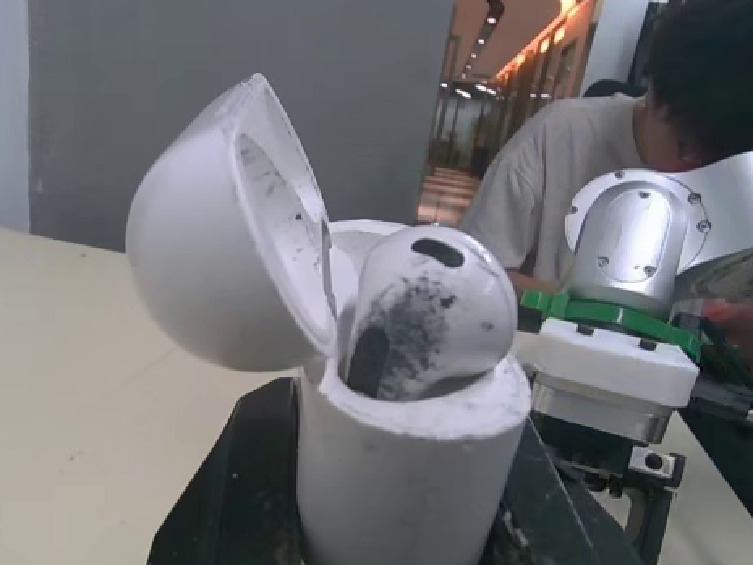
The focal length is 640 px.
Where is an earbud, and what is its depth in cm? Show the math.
Location: (436, 308)
Opposite edges: (357, 303), (514, 331)
Size in the image = √((514 - 357)² + (331 - 303)²) = 159 px
Physical size ≈ 1.5 cm
Depth = focal length × physical size / size in the image = 640 × 1.5 / 159 = 6.0 cm
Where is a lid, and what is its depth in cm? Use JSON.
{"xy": [227, 303], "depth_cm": 5.9}
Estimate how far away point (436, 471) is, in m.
0.06
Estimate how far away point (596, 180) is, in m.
0.28
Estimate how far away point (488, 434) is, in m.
0.06
